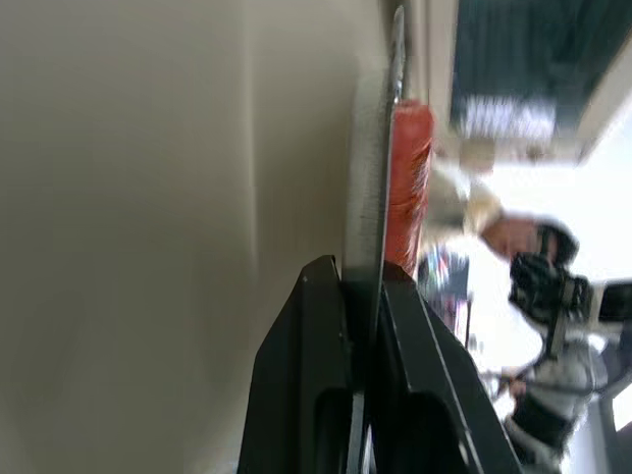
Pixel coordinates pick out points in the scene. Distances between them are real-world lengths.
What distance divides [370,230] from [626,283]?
0.404m

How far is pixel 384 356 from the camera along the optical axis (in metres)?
0.064

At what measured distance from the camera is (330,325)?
0.212 feet

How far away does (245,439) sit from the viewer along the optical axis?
5.7cm

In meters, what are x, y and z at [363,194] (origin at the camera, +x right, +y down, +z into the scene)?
(0.008, -0.008, 0.071)

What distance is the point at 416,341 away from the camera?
0.206ft

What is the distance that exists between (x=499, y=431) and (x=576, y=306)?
1.245 feet

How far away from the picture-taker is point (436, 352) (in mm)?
62

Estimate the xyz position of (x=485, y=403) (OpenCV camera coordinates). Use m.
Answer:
(0.025, 0.025, 0.059)

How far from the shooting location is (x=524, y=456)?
41.5 cm

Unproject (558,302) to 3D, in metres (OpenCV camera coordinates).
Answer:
(0.227, 0.061, 0.374)

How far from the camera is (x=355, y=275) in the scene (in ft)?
0.234

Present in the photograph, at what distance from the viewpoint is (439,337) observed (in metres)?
0.066

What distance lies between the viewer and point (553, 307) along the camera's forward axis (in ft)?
1.238

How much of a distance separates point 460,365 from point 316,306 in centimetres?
2.5
